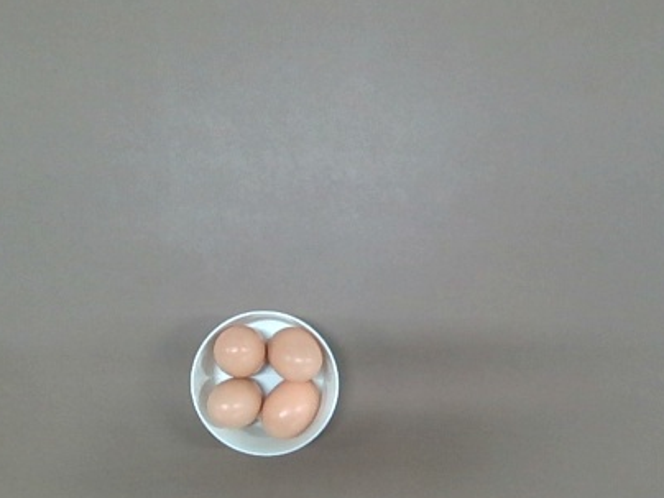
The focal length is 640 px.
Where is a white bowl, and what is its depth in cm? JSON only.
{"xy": [250, 441], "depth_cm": 53.0}
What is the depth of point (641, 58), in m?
0.52
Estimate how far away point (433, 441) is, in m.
0.56
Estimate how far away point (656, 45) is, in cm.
52.2
